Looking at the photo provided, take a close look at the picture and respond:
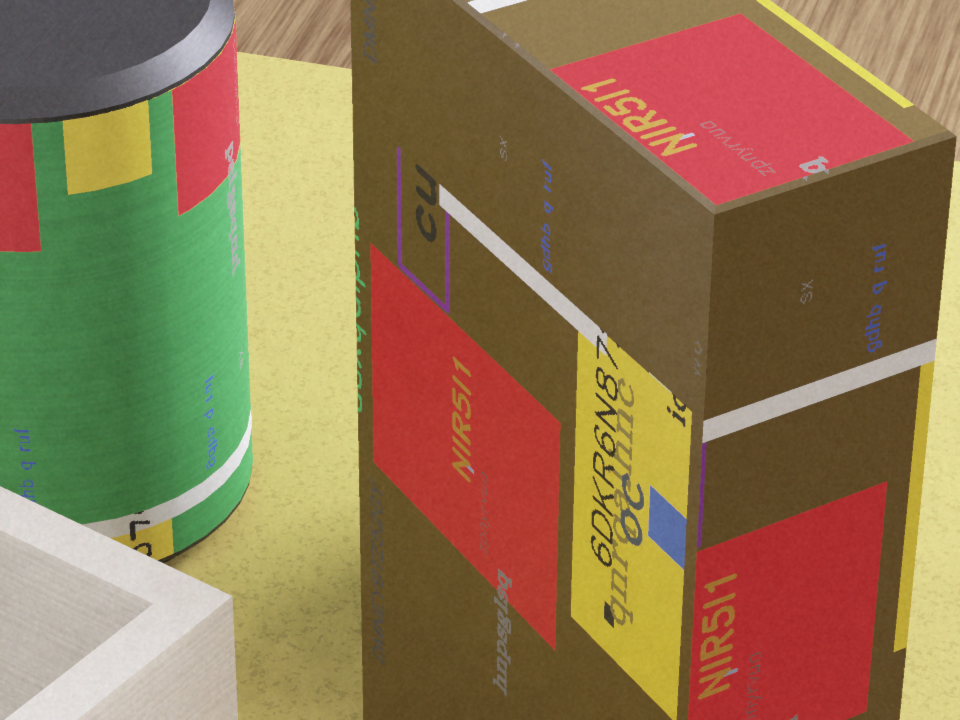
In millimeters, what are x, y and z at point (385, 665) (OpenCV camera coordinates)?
(-16, 53, 594)

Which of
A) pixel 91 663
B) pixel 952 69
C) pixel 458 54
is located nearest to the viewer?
pixel 91 663

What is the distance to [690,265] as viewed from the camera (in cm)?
46.0

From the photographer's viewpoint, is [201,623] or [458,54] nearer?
[201,623]

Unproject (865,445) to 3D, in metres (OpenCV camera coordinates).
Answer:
(0.055, 0.012, 0.490)

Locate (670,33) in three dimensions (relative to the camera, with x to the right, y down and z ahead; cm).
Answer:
(2.7, -4.7, 48.9)

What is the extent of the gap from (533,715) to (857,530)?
2.91 inches

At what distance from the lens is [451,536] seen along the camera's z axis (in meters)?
0.55

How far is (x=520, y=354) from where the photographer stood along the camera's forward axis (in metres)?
0.51

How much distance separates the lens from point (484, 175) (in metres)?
0.51

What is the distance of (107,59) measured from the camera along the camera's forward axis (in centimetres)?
60.2

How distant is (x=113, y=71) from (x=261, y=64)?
0.23 meters

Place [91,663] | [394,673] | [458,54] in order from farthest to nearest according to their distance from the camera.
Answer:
[394,673] → [458,54] → [91,663]

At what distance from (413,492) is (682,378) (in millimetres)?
101

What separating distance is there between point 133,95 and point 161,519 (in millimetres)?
92

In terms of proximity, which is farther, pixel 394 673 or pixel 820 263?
pixel 394 673

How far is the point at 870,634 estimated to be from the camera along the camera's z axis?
512 millimetres

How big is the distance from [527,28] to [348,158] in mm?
299

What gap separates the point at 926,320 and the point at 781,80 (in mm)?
40

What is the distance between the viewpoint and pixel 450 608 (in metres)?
0.56

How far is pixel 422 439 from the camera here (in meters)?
0.55

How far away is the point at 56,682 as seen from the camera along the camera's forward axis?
446 mm
